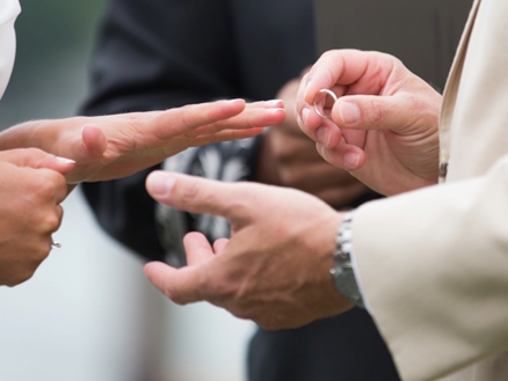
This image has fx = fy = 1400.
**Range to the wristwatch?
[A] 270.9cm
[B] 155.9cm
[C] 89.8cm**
[C]

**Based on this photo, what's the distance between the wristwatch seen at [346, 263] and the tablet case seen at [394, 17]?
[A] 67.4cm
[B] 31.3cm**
[B]

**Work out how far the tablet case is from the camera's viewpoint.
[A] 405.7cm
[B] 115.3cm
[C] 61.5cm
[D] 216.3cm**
[B]

